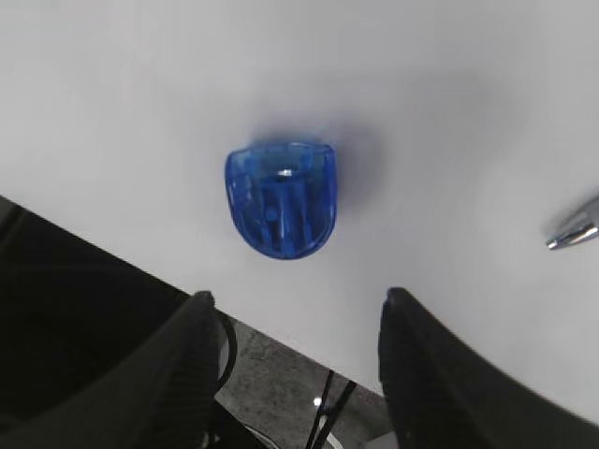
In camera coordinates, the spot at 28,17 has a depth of 0.15 meters.
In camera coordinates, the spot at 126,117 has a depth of 0.16 meters.
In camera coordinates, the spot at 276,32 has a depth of 0.14 meters.
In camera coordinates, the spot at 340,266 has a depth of 0.19 meters.
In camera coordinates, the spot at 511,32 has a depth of 0.14 meters.
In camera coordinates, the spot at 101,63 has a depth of 0.16 meters.
